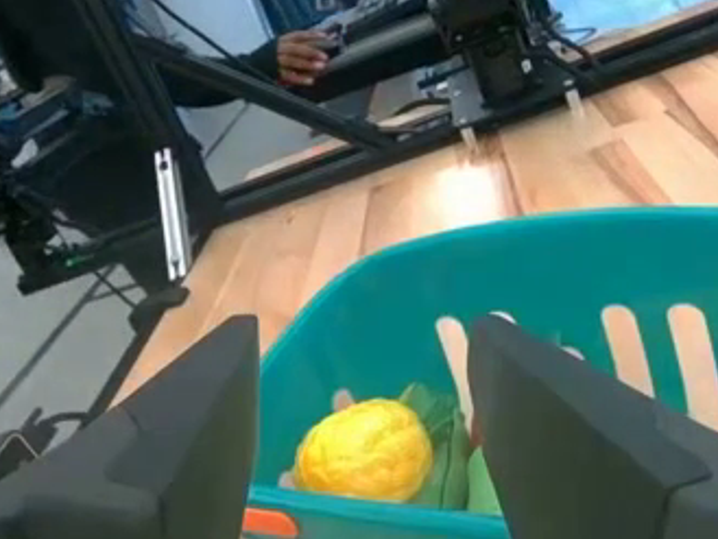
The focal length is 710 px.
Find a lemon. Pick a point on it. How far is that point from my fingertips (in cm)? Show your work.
Where the fingertips would meet: at (375, 336), depth ≈ 10.9 cm
Lemon: at (367, 450), depth ≈ 27.1 cm
Forward = object depth − fingertip depth = 27.1 − 10.9 = 16.2 cm
Right of the fingertips ≈ 1.3 cm
Down from the fingertips ≈ 7.2 cm
Total distance = √(forward² + right² + down²) = √(16.2² + 1.3² + 7.2²) = 17.8 cm
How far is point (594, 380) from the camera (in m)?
0.081
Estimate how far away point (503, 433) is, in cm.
9.3
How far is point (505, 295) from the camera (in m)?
0.318
